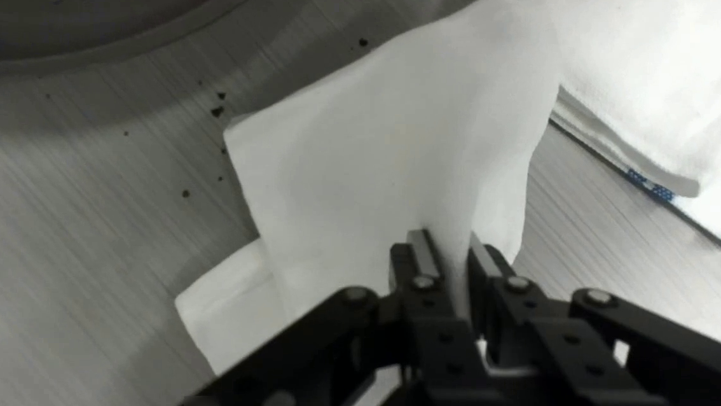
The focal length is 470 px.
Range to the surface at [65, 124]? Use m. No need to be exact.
0.22 m
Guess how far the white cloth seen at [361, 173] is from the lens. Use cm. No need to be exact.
19 cm
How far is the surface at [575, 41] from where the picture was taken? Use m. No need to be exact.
0.22 m
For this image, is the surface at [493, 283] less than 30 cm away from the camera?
yes
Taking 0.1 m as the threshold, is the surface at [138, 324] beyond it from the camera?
yes
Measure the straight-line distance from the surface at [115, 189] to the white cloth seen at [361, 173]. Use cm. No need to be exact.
12 cm
